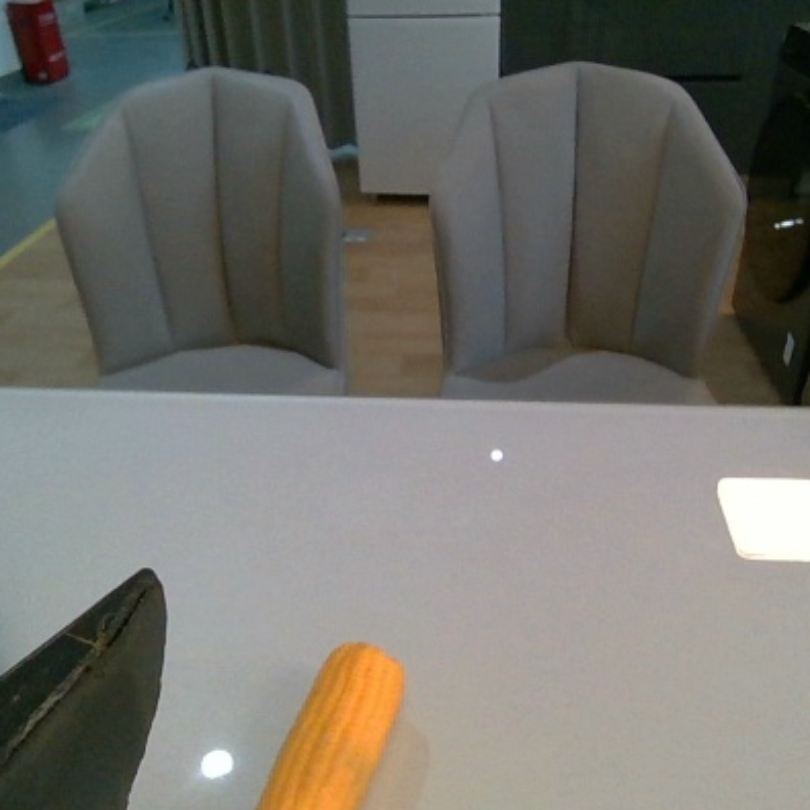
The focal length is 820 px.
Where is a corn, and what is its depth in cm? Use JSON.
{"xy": [331, 755], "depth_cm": 41.8}
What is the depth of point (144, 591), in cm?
9.4
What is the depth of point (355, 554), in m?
0.632
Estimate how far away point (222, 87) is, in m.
1.182
